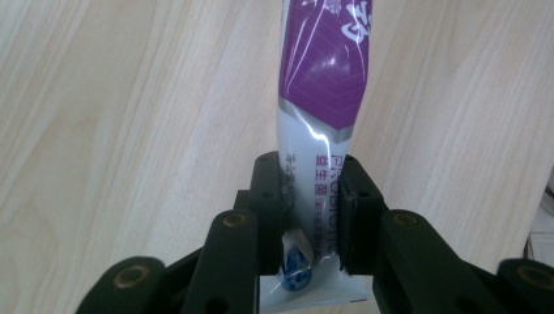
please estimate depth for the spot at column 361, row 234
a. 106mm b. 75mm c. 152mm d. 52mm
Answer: b
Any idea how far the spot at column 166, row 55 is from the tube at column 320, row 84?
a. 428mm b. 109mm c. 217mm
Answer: b
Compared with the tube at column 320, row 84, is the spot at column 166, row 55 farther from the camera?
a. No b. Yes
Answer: b
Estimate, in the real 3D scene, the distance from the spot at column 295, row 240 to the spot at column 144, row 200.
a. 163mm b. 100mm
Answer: b
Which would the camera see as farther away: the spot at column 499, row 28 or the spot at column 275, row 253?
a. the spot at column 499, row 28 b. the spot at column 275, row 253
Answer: a
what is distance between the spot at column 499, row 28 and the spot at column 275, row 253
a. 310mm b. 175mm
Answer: b
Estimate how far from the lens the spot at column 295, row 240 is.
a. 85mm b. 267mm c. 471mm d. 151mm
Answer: a
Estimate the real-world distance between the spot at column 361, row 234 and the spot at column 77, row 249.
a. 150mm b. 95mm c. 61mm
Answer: a
